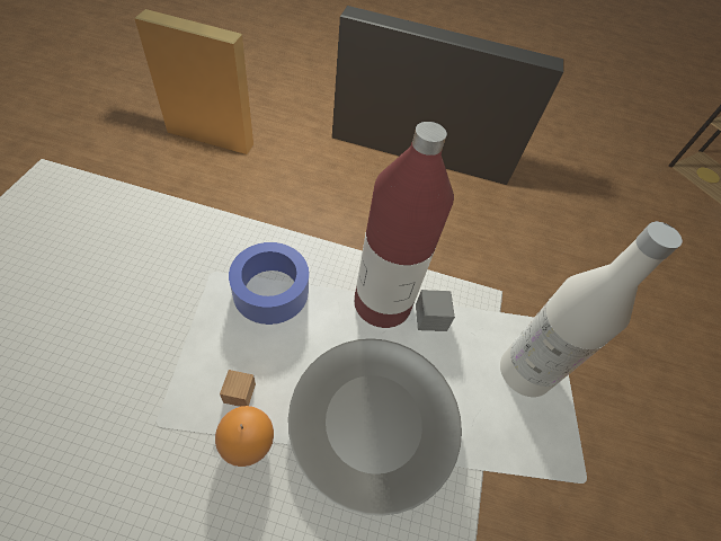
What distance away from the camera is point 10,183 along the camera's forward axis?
160.7 cm

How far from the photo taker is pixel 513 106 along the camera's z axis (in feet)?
5.264

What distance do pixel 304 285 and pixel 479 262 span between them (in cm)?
112.0

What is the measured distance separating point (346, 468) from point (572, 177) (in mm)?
1810

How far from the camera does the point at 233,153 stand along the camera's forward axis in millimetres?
1814

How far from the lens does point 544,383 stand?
1.905ft

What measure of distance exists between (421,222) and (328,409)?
270mm

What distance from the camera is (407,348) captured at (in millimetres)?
618

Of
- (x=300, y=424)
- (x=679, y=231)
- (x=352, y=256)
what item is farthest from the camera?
(x=679, y=231)

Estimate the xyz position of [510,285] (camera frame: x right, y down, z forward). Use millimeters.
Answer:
(524, 53, 1581)

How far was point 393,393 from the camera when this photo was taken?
0.597 metres

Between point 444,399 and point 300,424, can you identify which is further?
point 444,399

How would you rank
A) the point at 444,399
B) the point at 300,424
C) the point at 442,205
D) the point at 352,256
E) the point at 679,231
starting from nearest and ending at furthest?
the point at 442,205 < the point at 300,424 < the point at 444,399 < the point at 352,256 < the point at 679,231

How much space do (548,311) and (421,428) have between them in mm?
213

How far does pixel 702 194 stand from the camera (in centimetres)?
198.1

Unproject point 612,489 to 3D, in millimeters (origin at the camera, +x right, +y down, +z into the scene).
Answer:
(677, 589, 1220)

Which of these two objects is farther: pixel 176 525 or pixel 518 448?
pixel 518 448

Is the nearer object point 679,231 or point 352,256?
point 352,256

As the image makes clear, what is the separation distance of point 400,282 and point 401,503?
252mm

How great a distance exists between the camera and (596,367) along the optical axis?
56.26 inches

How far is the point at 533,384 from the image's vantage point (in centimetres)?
59.0

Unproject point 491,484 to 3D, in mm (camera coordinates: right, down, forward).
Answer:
(346, 562, 1195)

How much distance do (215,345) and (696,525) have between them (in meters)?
1.347
